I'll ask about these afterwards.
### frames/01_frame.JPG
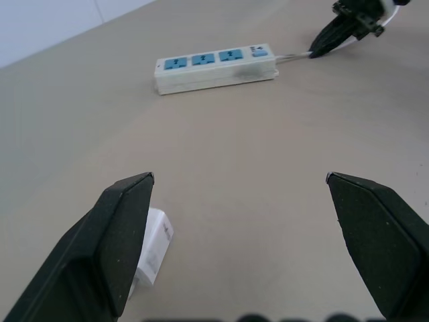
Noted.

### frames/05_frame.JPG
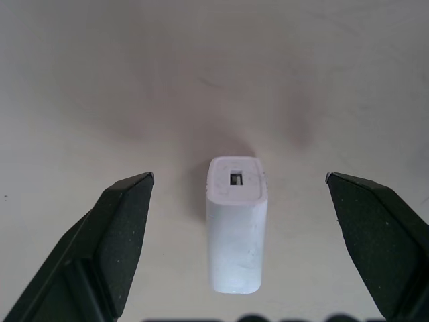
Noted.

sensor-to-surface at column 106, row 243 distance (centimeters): 6.2
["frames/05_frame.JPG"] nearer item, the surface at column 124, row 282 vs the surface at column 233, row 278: surface at column 124, row 282
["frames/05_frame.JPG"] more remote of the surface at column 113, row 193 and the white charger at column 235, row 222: white charger at column 235, row 222
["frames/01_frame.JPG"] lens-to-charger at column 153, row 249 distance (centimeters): 18.1
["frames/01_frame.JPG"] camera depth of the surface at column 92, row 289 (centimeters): 6.2
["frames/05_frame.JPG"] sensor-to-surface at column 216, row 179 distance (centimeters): 10.2
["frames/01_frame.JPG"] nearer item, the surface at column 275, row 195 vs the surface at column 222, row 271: surface at column 222, row 271
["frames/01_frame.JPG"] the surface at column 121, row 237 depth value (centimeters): 7.1
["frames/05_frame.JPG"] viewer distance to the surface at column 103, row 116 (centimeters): 10.9
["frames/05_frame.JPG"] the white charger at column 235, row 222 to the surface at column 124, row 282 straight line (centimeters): 4.1
